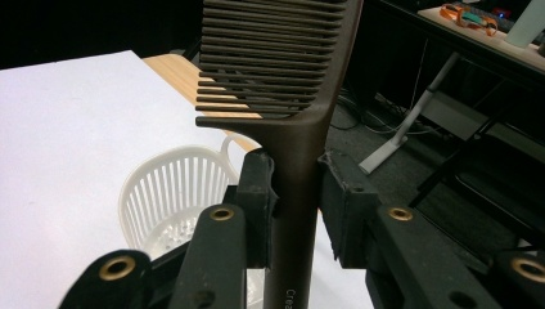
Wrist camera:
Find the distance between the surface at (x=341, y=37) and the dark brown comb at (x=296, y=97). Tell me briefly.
It comes to 2.2 centimetres.
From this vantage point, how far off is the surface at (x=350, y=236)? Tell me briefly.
Roughly 7.3 centimetres.
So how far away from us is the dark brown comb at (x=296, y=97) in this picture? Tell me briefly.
Estimated at 8.3 centimetres.
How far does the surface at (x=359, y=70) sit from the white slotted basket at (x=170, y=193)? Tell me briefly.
156.3 centimetres or so.
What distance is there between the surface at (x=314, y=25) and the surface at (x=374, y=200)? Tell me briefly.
I get 5.2 centimetres.
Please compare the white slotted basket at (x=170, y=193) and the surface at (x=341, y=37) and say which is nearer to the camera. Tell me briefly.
the surface at (x=341, y=37)
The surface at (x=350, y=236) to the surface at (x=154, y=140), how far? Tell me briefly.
About 34.2 centimetres, straight-line.
